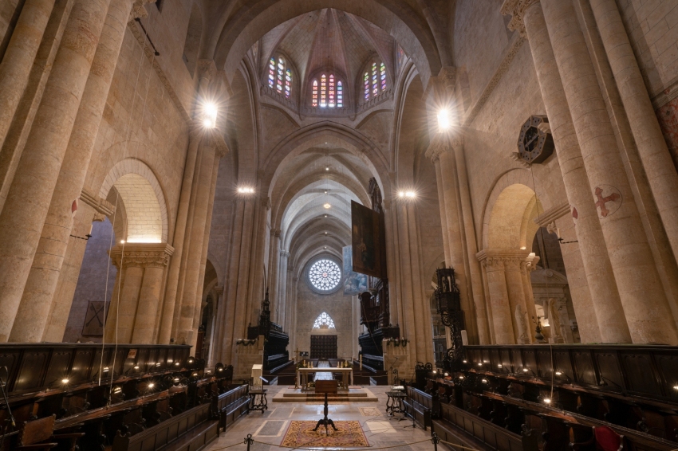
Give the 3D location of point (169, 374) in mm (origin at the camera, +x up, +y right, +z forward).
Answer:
(-2906, -3294, 6961)

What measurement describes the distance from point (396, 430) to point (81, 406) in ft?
15.5

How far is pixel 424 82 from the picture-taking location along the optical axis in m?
12.6

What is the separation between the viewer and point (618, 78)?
16.6 feet

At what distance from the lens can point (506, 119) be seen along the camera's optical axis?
8.42 meters

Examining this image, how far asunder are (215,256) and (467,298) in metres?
12.3

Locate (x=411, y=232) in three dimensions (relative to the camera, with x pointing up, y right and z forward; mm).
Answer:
(-328, 3495, 17344)

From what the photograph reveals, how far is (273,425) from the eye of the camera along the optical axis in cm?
664

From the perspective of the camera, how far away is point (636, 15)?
5.08 m

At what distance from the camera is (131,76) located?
7203 mm

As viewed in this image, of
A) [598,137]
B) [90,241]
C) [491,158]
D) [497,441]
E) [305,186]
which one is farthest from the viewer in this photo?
[305,186]

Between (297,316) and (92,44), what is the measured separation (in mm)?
35607

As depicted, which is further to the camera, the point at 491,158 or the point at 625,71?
the point at 491,158

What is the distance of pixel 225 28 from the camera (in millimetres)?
11750

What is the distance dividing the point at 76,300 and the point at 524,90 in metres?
17.5

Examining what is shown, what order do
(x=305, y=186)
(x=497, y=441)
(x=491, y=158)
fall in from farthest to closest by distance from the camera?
(x=305, y=186), (x=491, y=158), (x=497, y=441)

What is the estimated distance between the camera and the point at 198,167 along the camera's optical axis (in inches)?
407

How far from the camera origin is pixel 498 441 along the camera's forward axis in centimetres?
406

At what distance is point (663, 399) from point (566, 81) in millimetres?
4415

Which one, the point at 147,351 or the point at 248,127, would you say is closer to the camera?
the point at 147,351

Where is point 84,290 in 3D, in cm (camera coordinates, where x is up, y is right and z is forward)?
(-271, -1063, 1494)

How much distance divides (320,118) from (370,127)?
3.02 metres

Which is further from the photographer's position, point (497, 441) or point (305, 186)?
point (305, 186)
